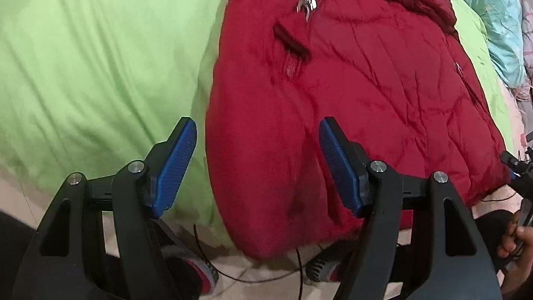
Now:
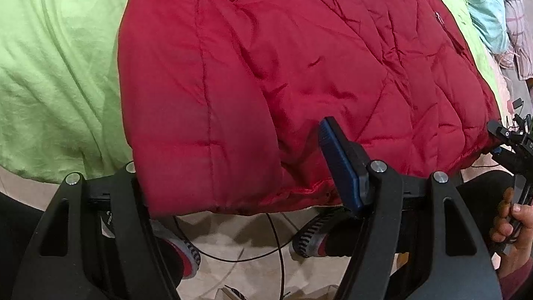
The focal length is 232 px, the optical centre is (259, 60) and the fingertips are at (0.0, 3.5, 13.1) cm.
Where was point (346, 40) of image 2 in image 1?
[380, 109]
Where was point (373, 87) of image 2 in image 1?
[397, 147]
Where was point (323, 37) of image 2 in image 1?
[363, 111]
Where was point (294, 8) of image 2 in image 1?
[341, 84]
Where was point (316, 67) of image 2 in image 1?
[357, 138]
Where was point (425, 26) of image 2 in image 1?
[445, 81]
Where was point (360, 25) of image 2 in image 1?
[391, 91]
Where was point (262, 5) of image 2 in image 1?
[318, 84]
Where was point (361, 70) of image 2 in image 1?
[390, 134]
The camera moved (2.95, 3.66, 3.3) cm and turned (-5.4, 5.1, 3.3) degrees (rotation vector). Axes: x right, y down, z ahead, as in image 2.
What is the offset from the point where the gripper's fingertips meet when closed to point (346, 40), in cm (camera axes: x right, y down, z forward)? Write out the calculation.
In image 1: (380, 109)
Lens distortion: too large to triangulate
Depth by eye: about 16.7 cm
Right of the camera: about 6.6 cm
Down from the camera: about -1.5 cm
From the fingertips = (right, down, depth) - fingertips = (6.6, -1.5, 16.7) - (0.0, 3.5, 13.1) = (6.6, -5.0, 3.6) cm
Between the fingers? no
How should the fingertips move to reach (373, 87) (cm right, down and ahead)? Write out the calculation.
In image 1: (397, 147)
Lens distortion: too large to triangulate
Depth by eye: about 15.7 cm
Right of the camera: about 8.5 cm
Down from the camera: about 2.0 cm
From the fingertips = (right, down, depth) - fingertips = (8.5, 2.0, 15.7) - (0.0, 3.5, 13.1) = (8.5, -1.5, 2.6) cm
Between the fingers? no
